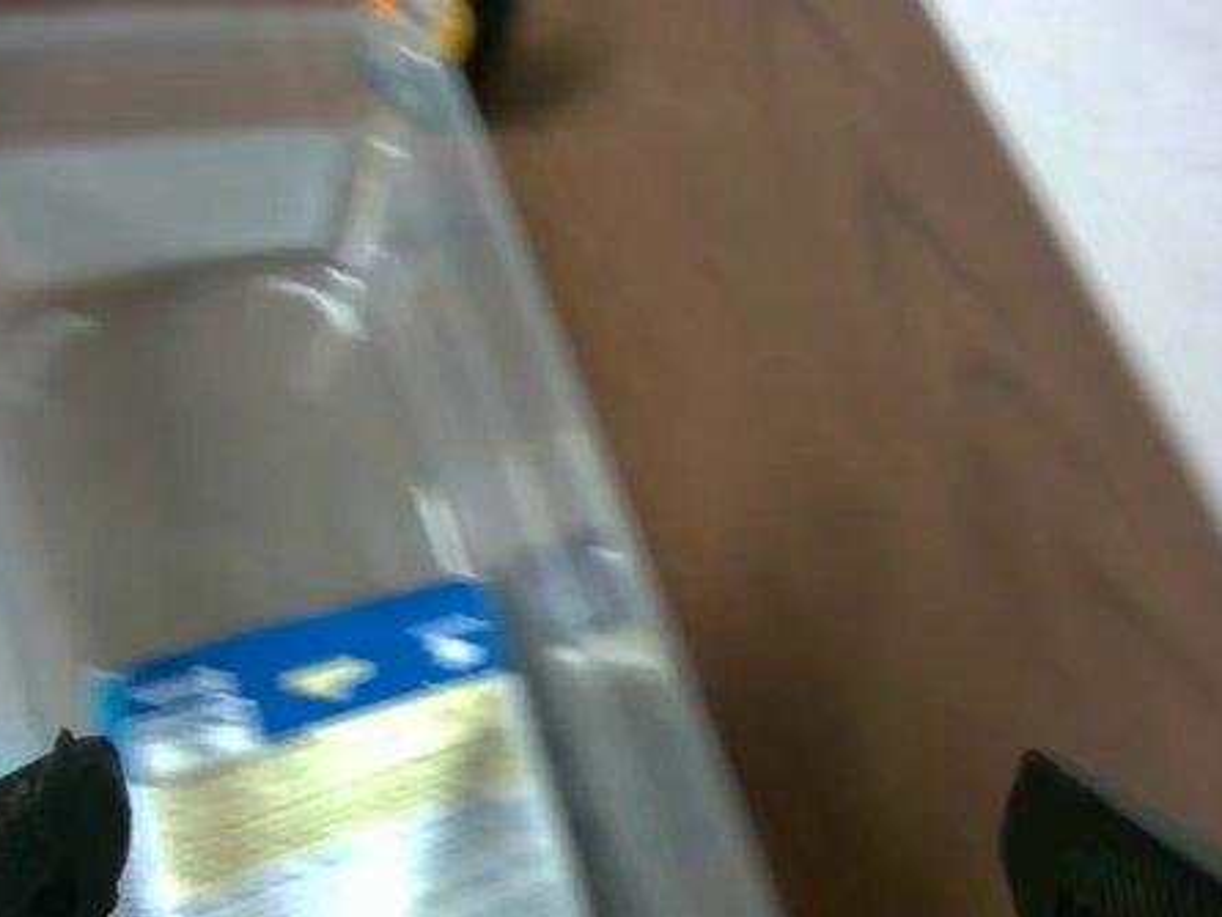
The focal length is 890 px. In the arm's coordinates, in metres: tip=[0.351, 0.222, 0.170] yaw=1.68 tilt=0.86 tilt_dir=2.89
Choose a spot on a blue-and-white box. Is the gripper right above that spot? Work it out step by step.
Blue-and-white box: pixel (311, 742)
Going straight down, the gripper lands at: (340, 819)
Offset right in the image ≈ -0.009 m
Offset up in the image ≈ 0.018 m
Image right, in the arm's axes = (cos(yaw), sin(yaw)) = (cos(1.68), sin(1.68)) = (-0.109, 0.994)
Image up, in the arm's axes = (-sin(yaw), cos(yaw)) = (-0.994, -0.109)
Move = offset right × image right + offset up × image up = -0.009 × (-0.109, 0.994) + 0.018 × (-0.994, -0.109) = (-0.017, -0.011) m
Goal = tip + move = (0.351, 0.222) + (-0.017, -0.011) = (0.334, 0.211) m
Distance to move = √((-0.017)² + (-0.011)²) = 0.02025 m
Lined up (within 0.02 m)? 0.02025 ≥ 0.02, so no
